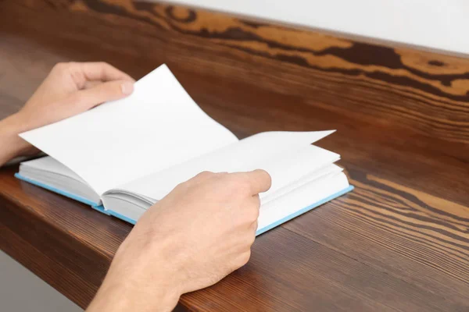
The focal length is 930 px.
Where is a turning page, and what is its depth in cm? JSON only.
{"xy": [133, 133], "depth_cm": 78.1}
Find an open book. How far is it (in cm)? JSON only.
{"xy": [173, 154], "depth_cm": 76.4}
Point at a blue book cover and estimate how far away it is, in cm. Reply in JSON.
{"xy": [127, 220], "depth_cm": 69.8}
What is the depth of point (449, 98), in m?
0.81
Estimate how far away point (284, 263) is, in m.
0.65
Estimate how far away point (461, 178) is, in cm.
75.9
